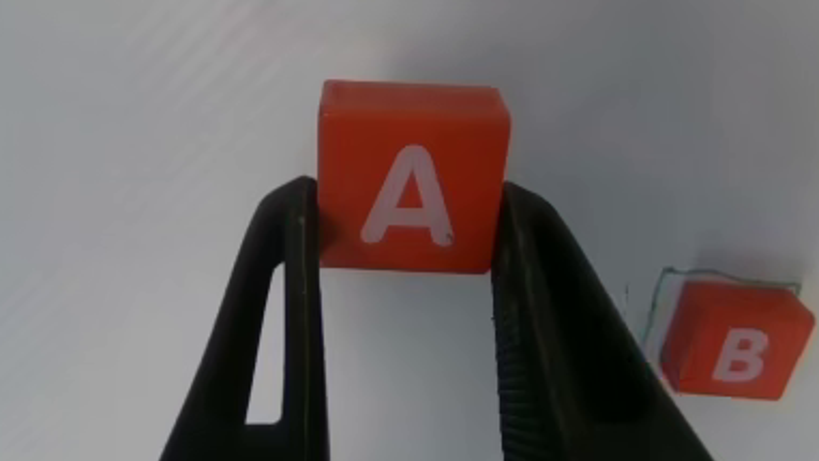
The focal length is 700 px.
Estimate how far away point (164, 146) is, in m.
0.183
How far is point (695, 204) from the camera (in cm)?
18.3
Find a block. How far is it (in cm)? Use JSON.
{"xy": [412, 138], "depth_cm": 10.9}
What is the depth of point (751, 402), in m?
0.213
